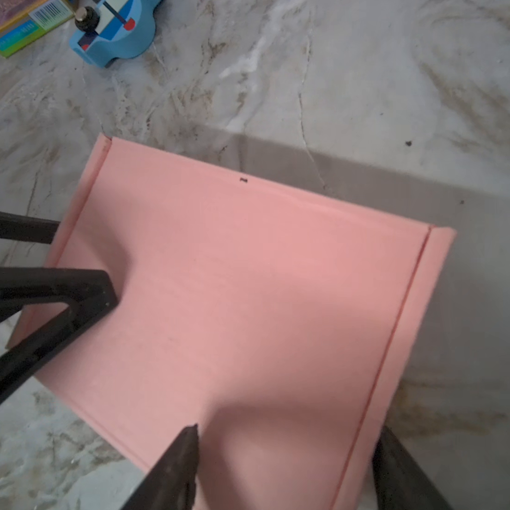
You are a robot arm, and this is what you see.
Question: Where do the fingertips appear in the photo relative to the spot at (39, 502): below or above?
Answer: Above.

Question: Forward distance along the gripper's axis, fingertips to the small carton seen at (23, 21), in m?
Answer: ~0.261m.

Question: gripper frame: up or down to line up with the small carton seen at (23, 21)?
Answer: Up.

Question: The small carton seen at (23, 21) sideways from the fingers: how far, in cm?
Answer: Left: 21.6cm.

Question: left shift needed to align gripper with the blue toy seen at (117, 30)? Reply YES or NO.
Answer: YES.

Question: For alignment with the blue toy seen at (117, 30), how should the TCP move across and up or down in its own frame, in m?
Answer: Left: 0.110m / up: 0.126m.

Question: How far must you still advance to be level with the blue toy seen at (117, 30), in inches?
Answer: ~7.7in.

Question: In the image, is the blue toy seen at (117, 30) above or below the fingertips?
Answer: Above.

